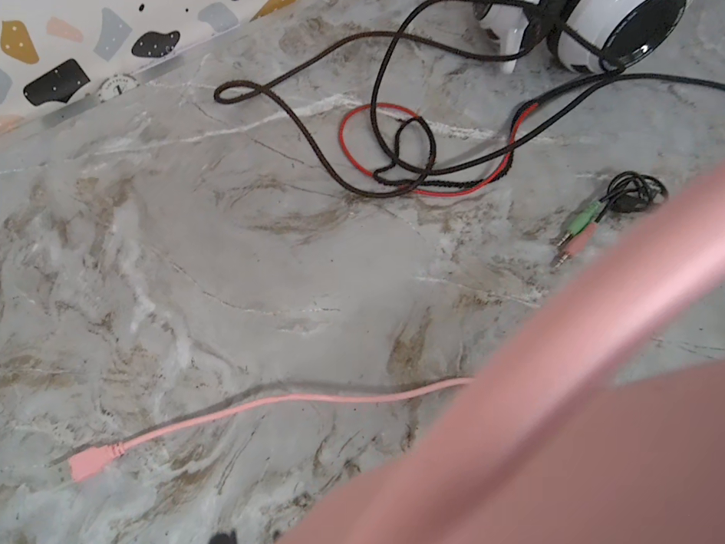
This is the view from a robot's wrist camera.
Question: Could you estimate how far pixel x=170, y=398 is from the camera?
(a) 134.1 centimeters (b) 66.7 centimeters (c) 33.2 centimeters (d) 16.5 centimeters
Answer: c

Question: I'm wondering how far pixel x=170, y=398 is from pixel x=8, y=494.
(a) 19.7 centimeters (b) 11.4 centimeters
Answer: b

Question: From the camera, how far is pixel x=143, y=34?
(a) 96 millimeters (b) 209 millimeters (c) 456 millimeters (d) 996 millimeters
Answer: c

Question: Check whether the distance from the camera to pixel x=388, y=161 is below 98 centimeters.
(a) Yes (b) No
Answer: a

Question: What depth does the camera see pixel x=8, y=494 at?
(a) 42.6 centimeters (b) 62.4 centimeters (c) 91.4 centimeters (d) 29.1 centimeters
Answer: d

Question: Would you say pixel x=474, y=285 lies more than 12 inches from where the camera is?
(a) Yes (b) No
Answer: a

